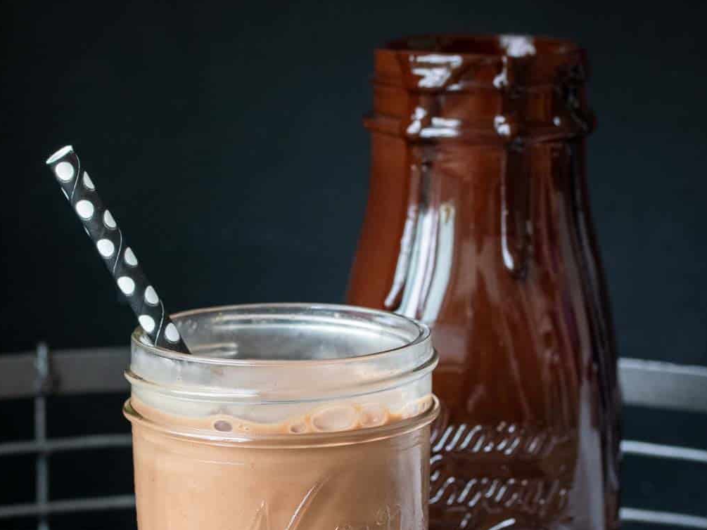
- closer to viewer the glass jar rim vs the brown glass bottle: the glass jar rim
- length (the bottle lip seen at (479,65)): 0.070 m
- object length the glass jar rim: 0.088 m
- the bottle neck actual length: 0.069 m
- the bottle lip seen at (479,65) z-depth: 0.739 m
